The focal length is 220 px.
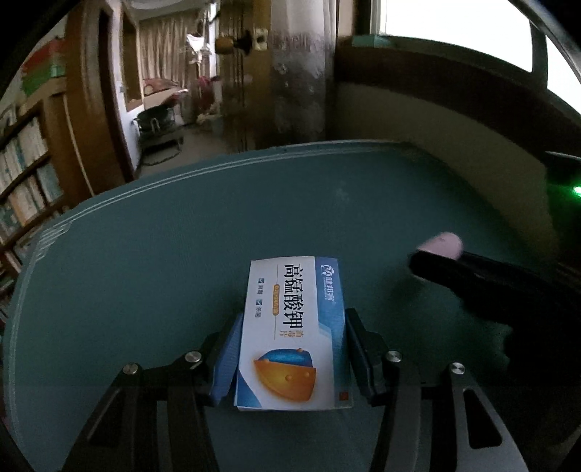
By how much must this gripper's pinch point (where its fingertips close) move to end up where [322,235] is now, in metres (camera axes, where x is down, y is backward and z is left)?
(-0.052, -0.071, -0.028)

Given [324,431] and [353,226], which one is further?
[353,226]

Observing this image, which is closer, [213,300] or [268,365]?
[268,365]

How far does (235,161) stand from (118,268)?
8.35 inches

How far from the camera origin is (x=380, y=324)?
0.475 feet

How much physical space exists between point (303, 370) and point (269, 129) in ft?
1.64

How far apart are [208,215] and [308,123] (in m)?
0.37

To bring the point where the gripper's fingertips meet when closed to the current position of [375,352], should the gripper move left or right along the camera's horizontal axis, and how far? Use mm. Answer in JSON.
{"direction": "right", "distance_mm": 34}

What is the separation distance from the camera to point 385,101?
41.0cm

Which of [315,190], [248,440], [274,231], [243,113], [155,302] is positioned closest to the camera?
[248,440]

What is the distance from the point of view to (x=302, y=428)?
9.8 centimetres

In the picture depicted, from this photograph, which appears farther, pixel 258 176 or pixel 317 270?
pixel 258 176

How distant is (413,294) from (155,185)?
0.32m

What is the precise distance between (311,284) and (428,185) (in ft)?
0.94

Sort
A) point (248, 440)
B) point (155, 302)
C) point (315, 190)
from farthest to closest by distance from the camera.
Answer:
1. point (315, 190)
2. point (155, 302)
3. point (248, 440)

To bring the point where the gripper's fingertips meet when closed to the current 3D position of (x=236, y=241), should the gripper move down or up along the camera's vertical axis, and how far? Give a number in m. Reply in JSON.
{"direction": "up", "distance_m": 0.046}

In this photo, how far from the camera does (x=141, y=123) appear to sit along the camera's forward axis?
1.84 metres

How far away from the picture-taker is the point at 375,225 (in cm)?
21.5

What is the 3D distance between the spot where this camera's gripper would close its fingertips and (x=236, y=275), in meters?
0.06

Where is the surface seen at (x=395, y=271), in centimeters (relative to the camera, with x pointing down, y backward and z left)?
(1.4, -17.7, -8.8)

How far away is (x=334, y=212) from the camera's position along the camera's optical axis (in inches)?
8.89

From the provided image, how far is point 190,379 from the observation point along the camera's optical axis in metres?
0.06

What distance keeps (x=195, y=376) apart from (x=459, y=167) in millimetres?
499

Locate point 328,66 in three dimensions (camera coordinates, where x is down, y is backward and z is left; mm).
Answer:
(-462, -401, -88)

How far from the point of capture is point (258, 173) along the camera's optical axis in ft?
0.89

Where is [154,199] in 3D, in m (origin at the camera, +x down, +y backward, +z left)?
(-0.068, -0.233, 0.171)

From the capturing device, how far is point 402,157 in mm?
349
